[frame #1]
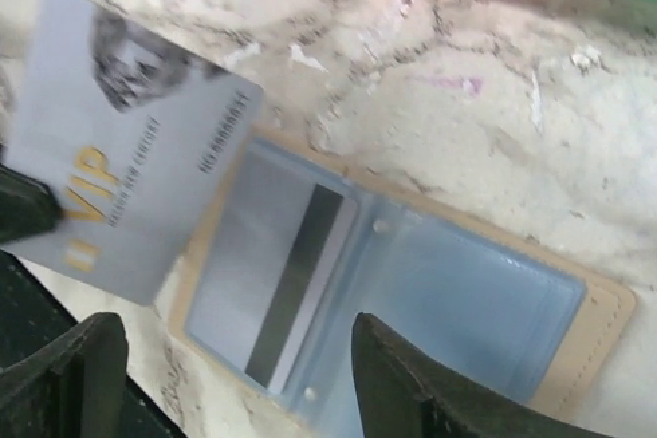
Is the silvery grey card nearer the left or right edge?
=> Left
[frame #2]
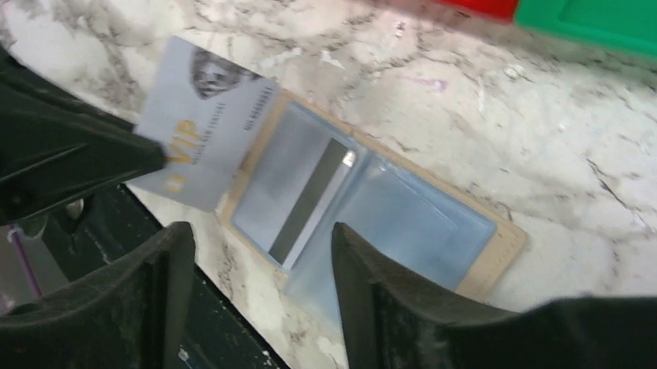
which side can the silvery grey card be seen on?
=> Left
